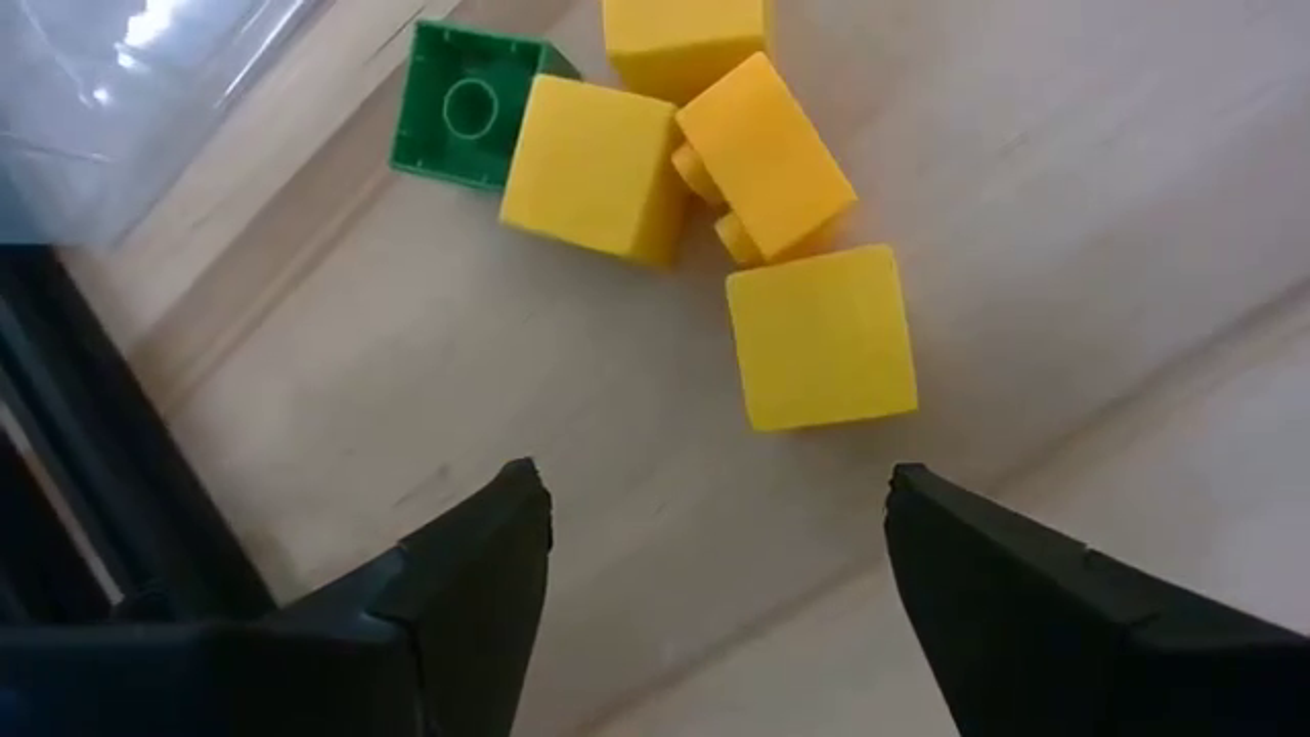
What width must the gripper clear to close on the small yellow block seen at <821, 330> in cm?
2.9 cm.
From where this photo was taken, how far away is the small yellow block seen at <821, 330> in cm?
11.7 cm.
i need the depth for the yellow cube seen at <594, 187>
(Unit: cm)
12.5 cm.
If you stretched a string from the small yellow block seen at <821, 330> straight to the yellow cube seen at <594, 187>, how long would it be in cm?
5.0 cm.
